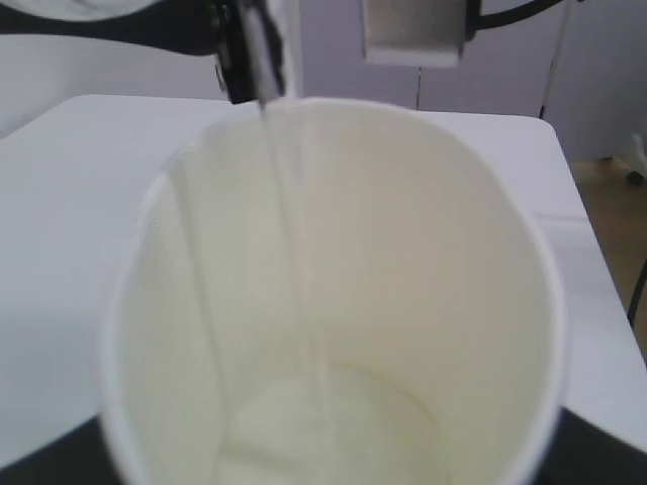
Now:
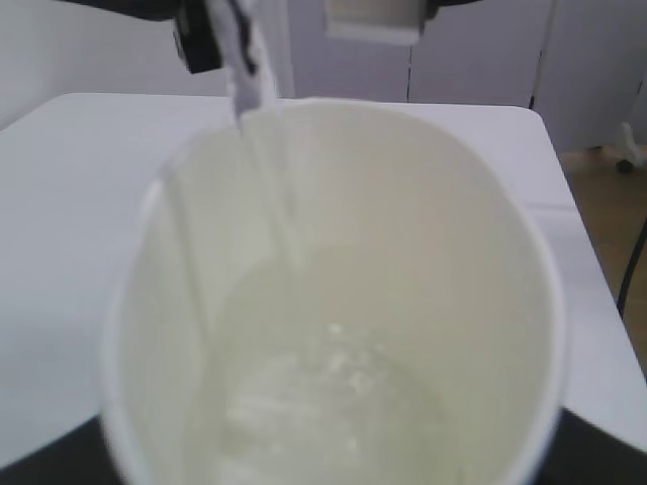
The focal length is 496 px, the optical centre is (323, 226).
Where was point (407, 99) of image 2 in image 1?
[417, 107]
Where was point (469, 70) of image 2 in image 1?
[480, 79]
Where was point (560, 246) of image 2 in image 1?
[571, 256]
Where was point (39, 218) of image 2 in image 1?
[56, 220]
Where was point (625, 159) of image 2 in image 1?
[635, 170]
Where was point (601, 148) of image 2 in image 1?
[611, 159]
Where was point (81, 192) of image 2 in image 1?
[96, 195]
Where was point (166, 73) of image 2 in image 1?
[180, 78]
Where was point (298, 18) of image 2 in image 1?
[310, 26]
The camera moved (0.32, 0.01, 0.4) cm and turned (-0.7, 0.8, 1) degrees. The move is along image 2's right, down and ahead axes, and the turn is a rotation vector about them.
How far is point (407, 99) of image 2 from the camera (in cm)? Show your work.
Match in image 1: (417, 107)
Lens distortion: small
With the camera's turn undone = (417, 107) rotated by (0.7, -0.8, -1) degrees = (408, 99)
Shift in x = 408 - 407 = 1 px, too small to triangulate
Depth by eye: about 161.7 cm
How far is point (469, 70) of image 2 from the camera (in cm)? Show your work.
Match in image 1: (480, 79)
Lens distortion: small
With the camera's turn undone = (480, 79) rotated by (0.7, -0.8, -1) degrees = (470, 70)
Shift in x = 470 - 469 = 1 px, too small to triangulate
Depth by eye: about 156.1 cm
